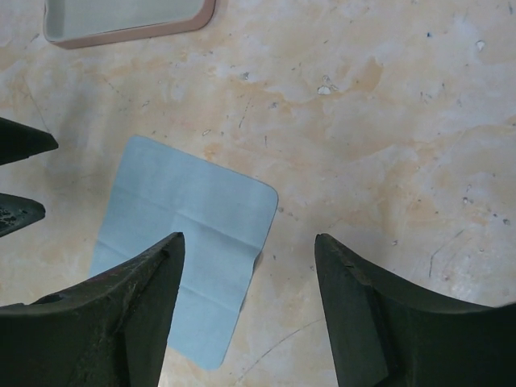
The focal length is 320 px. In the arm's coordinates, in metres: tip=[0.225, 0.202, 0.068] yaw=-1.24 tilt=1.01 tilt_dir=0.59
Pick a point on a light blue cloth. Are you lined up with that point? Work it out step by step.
Light blue cloth: pixel (167, 191)
Going straight down, the gripper lands at: (284, 235)
Error right in the picture ≈ -0.090 m
Error up in the picture ≈ 0.031 m
Picture right, in the arm's axes = (cos(yaw), sin(yaw)) = (cos(-1.24), sin(-1.24)) = (0.325, -0.946)
Picture up, in the arm's axes = (-sin(yaw), cos(yaw)) = (0.946, 0.325)
Move = error right × picture right + error up × picture up = -0.090 × (0.325, -0.946) + 0.031 × (0.946, 0.325) = (0.000, 0.095) m
Goal = tip + move = (0.225, 0.202) + (0.000, 0.095) = (0.225, 0.297) m
Distance to move = √(0.000² + 0.095²) = 0.095 m
Lined up (within 0.02 m)? 0.095 ≥ 0.02, so no
